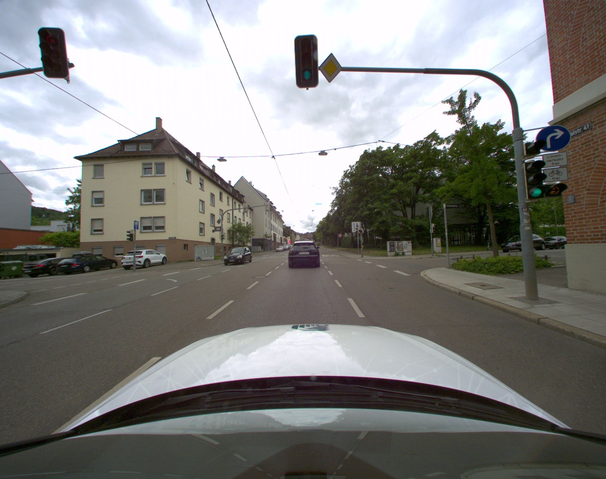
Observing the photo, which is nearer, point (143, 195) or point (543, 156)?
point (543, 156)

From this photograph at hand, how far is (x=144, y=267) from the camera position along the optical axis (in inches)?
747

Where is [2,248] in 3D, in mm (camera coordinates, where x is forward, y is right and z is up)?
(26657, -35858, -1259)

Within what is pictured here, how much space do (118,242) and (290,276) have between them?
22.9 meters

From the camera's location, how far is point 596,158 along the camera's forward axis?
4985mm

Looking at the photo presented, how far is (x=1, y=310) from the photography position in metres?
6.26

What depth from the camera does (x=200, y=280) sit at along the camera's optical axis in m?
10.2

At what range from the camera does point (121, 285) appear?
9970 mm

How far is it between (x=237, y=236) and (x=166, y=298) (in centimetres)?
3483

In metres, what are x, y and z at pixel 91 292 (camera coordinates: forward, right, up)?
(8.65, -8.21, -2.05)

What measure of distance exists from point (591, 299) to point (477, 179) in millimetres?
6601

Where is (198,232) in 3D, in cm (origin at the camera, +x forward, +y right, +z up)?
(2806, -1342, 66)

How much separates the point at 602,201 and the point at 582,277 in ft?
5.67

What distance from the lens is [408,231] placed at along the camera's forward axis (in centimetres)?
2746

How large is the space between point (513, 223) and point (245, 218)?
145 feet

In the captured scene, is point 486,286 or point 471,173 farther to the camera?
point 471,173

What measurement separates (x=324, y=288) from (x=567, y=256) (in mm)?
6210

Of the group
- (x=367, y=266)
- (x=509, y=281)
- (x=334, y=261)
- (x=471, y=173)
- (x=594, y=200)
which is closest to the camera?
(x=594, y=200)

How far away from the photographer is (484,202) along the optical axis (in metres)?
10.3

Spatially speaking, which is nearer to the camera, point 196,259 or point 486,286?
point 486,286

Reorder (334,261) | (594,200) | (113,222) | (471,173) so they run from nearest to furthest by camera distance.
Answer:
1. (594,200)
2. (471,173)
3. (334,261)
4. (113,222)

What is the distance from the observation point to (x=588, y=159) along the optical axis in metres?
5.14

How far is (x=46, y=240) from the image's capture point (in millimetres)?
29765
